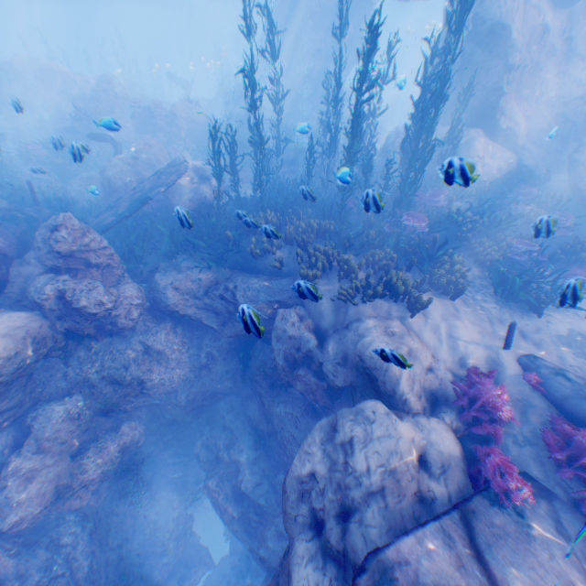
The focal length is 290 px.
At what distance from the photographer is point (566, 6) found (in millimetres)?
14172

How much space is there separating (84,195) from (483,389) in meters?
18.4

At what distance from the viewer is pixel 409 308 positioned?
8109mm

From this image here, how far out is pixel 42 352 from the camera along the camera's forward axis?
7.31 meters

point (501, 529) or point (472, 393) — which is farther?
point (472, 393)

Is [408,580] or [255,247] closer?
[408,580]

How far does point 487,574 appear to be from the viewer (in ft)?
13.0

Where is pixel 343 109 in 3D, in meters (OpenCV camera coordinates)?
(4.59, -16.59, 26.48)

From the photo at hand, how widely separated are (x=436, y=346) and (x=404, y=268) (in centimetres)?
327

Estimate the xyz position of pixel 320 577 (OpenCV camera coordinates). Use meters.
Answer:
(0.46, 4.68, 4.82)

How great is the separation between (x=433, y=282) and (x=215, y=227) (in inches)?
309

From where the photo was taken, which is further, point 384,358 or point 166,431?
point 166,431

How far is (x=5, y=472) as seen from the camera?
7121mm

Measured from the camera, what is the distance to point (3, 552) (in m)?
7.00

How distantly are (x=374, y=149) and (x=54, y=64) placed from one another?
2960 cm

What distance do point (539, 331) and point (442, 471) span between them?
229 inches

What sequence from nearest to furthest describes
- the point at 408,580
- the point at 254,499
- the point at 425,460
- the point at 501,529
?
the point at 408,580 → the point at 501,529 → the point at 425,460 → the point at 254,499

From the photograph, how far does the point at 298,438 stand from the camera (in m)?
8.75

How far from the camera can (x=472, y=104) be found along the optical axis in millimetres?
14430

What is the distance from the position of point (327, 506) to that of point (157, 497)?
1119cm

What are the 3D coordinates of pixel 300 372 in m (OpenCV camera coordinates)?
(0.22, 2.24, 8.30)

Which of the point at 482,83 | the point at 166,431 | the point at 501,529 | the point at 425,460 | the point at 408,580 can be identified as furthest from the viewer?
the point at 482,83

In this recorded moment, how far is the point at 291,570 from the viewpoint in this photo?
4.92m
